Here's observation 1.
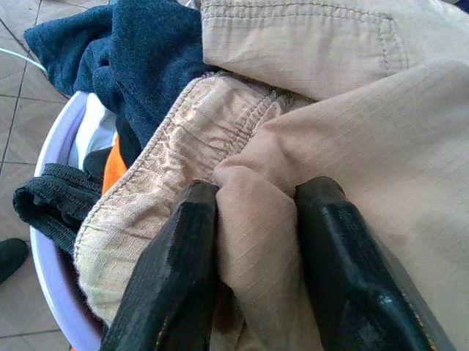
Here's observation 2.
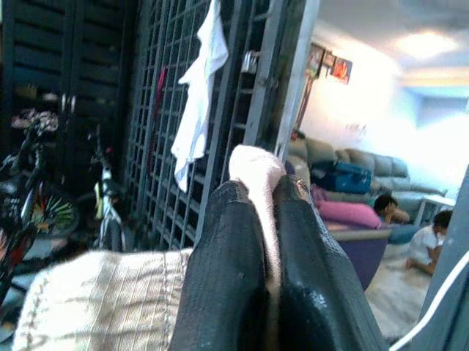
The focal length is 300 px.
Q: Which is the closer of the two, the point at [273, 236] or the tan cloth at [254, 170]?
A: the point at [273, 236]
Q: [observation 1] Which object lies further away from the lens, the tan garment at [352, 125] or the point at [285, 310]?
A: the tan garment at [352, 125]
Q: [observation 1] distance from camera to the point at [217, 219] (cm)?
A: 7.2 centimetres
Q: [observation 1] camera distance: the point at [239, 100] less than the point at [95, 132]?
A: yes
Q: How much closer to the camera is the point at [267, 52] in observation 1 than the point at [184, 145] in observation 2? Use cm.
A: 88.9 centimetres
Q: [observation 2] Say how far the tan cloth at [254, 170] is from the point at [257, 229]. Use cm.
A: 2.4 centimetres
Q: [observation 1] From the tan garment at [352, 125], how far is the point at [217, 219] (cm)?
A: 5.8 centimetres
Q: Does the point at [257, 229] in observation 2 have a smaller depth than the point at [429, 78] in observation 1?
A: yes
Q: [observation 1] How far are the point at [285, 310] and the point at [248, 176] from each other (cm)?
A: 3.5 centimetres
